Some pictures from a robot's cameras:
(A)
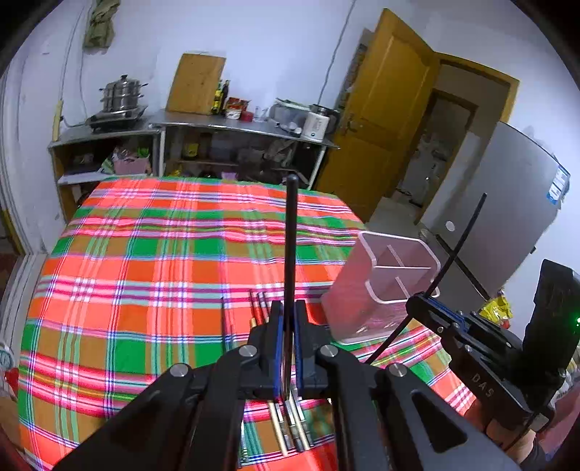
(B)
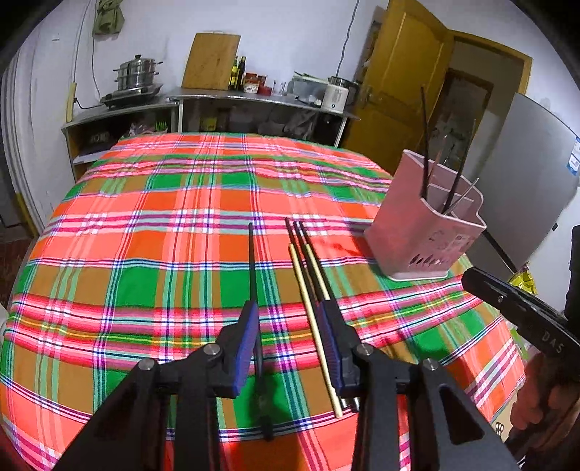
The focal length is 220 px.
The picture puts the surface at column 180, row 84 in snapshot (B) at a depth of 1.081 m.
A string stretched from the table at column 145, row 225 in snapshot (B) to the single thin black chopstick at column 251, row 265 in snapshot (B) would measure 0.141 m.
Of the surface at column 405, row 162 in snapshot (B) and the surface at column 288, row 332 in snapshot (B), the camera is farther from the surface at column 405, row 162 in snapshot (B).
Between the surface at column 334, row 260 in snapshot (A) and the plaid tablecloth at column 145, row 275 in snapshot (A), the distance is 0.350 m.
